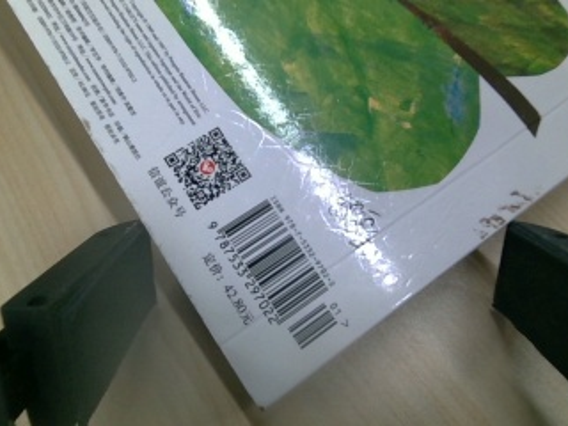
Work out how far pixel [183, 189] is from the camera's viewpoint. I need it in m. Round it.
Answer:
~0.08 m.
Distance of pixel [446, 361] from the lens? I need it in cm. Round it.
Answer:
~9 cm.
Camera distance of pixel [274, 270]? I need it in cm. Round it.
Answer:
~8 cm.
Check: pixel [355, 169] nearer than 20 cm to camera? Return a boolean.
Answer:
True
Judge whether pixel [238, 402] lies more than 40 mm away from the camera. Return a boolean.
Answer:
True
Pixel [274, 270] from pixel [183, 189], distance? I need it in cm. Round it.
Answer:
~3 cm.
